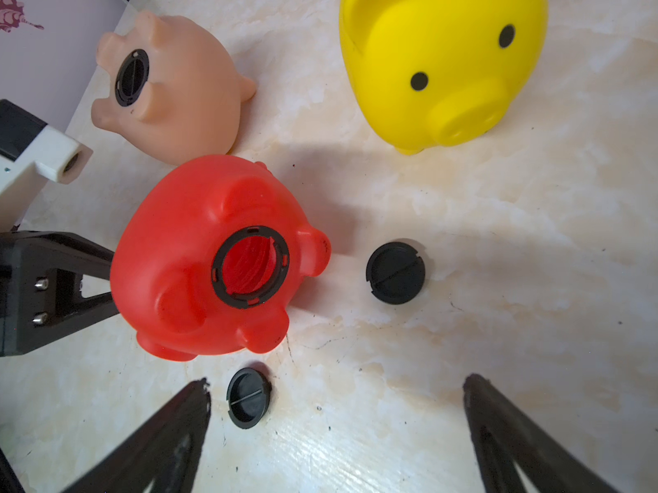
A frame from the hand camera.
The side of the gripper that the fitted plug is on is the left.
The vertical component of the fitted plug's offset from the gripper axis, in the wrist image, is 10 cm up.
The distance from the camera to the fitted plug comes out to 22 cm.
